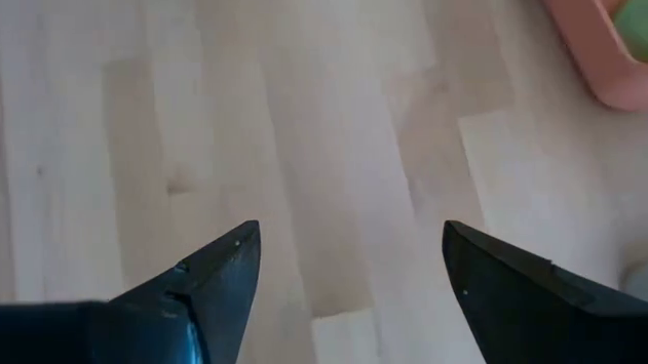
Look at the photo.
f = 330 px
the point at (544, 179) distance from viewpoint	24 centimetres
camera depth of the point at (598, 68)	22 centimetres
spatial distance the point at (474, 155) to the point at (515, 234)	6 centimetres
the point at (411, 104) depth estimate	26 centimetres
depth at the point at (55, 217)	27 centimetres
